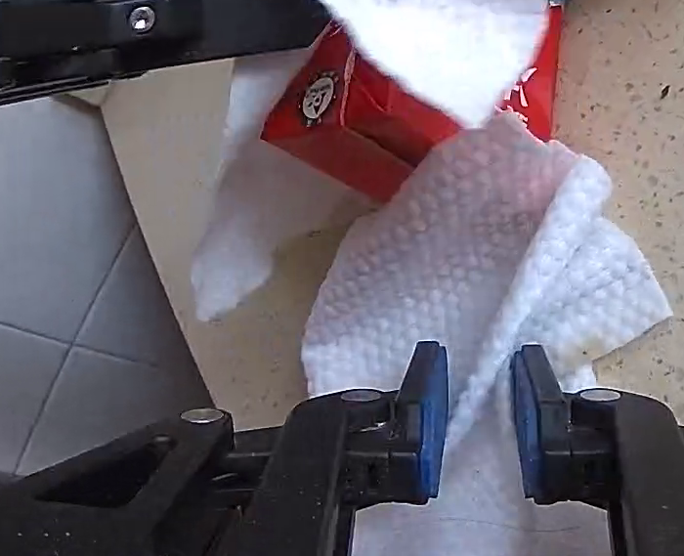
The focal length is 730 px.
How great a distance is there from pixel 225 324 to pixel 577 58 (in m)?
0.167

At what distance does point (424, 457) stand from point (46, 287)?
42.7cm

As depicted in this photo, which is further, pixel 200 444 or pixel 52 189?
pixel 52 189

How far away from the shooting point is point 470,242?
7.06 inches

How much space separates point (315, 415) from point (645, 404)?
0.044 metres

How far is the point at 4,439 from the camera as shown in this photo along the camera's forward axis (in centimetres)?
52.2

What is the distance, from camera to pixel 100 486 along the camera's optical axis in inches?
3.25

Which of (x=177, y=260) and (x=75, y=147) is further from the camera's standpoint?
(x=75, y=147)

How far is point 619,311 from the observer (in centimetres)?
15.5

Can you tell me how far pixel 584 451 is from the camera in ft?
0.295

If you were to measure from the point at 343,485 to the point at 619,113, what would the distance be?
13.5 centimetres

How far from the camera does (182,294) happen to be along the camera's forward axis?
12.47 inches

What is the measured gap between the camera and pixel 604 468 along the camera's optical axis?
8.9 centimetres

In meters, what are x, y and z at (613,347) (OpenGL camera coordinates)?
(0.060, -0.016, -0.156)

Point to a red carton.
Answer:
[351, 131]

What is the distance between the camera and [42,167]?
0.421 metres

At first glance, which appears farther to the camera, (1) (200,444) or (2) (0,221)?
(2) (0,221)

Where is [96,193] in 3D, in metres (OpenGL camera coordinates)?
(-0.158, 0.049, -0.448)
